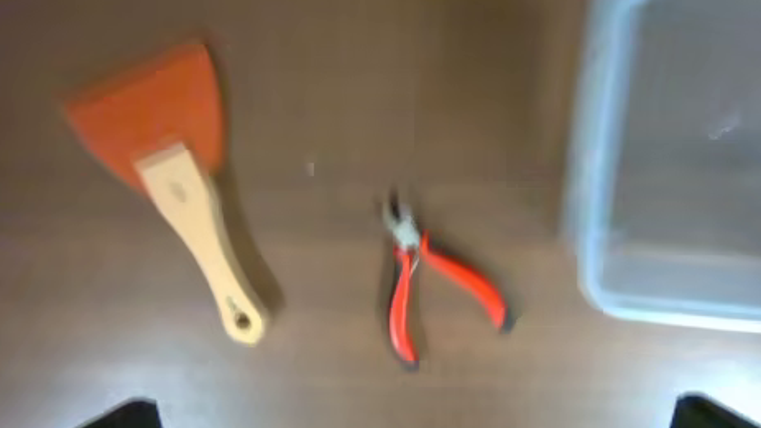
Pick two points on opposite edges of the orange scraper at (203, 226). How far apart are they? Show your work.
True size: about 18.4 cm
Opposite edges: (131, 71), (257, 341)
Size in the image = sqrt((257 - 131)^2 + (341 - 71)^2) = 298 px
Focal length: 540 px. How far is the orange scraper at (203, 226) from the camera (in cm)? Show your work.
Distance = focal length * true size / size in the image = 540 * 18.4 / 298 = 33.3 cm
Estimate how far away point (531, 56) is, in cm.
31.5
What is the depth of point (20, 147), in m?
0.341
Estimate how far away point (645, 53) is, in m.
0.312
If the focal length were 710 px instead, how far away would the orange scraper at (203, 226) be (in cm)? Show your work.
Distance = focal length * true size / size in the image = 710 * 18.4 / 298 = 43.8 cm
